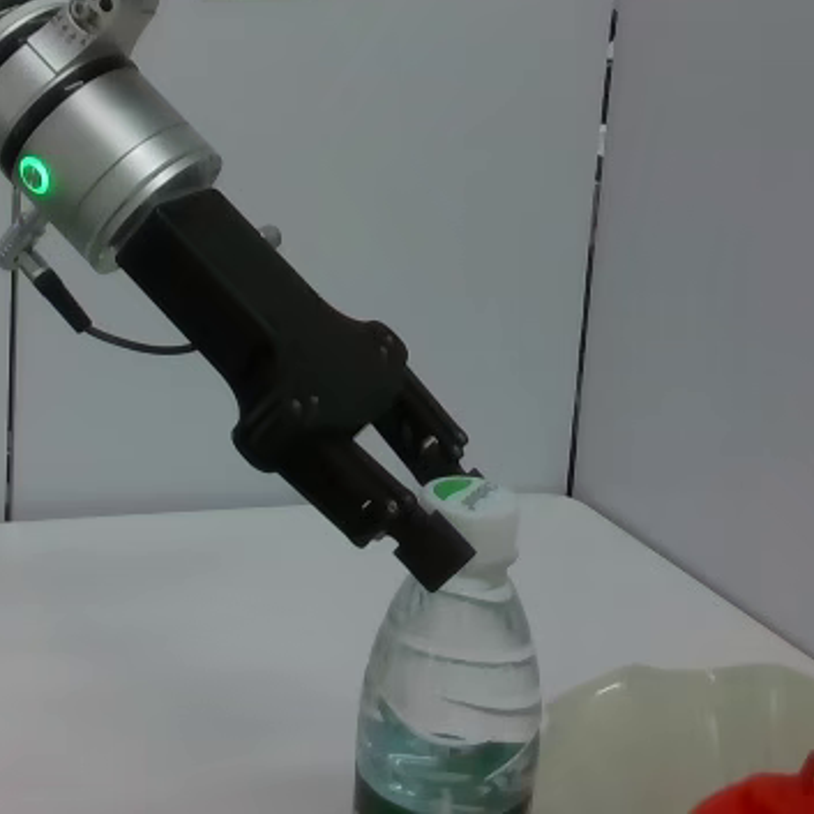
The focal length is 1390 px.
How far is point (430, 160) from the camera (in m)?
0.949
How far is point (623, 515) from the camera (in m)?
0.966
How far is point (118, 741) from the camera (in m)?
0.641
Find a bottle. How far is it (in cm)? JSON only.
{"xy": [453, 690], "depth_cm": 45.1}
